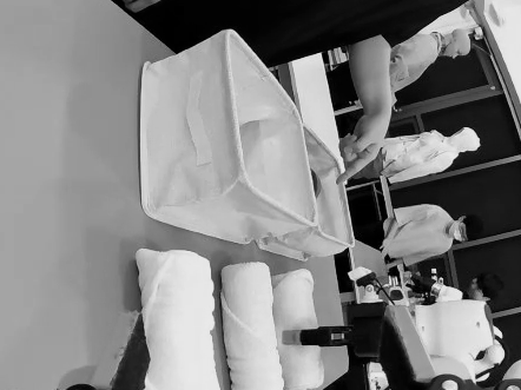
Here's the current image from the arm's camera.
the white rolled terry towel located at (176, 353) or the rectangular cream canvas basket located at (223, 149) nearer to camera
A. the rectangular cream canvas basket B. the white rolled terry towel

B. the white rolled terry towel

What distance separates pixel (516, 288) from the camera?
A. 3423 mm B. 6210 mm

A. 3423 mm

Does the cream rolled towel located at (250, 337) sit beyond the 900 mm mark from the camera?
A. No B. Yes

A. No

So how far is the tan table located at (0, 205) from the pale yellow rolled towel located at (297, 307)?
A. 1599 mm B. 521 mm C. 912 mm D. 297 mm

B. 521 mm

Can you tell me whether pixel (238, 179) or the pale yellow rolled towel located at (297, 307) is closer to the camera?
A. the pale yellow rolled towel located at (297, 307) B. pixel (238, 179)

B. pixel (238, 179)

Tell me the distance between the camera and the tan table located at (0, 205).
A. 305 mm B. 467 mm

A. 305 mm

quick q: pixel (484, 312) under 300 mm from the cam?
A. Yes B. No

B. No

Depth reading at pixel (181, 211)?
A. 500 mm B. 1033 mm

A. 500 mm

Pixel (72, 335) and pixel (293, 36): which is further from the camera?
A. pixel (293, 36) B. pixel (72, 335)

A. pixel (293, 36)

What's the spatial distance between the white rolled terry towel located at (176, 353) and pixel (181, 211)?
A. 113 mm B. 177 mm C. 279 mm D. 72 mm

B. 177 mm

